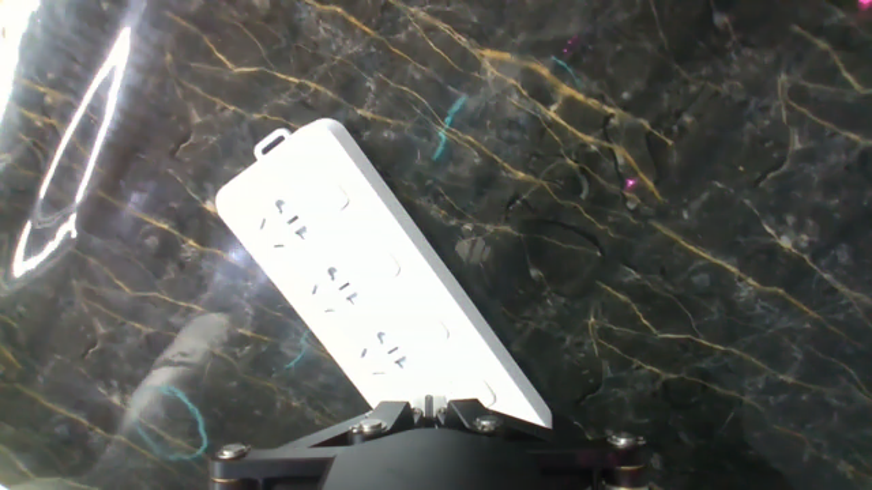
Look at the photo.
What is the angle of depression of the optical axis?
Approximately 71 degrees

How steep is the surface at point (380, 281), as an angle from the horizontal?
Approximately 3 degrees

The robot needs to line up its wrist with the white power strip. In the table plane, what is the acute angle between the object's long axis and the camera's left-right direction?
Approximately 55 degrees

